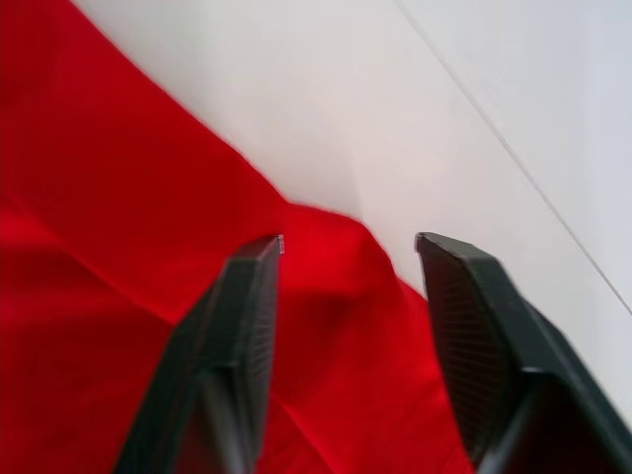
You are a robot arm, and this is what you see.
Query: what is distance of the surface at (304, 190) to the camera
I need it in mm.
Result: 119mm
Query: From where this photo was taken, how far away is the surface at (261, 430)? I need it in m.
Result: 0.072m
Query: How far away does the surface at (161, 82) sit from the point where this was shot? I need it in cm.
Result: 11.4cm
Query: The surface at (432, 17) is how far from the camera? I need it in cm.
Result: 16.2cm
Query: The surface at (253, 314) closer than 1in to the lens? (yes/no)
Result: no
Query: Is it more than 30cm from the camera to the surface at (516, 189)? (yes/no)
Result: no
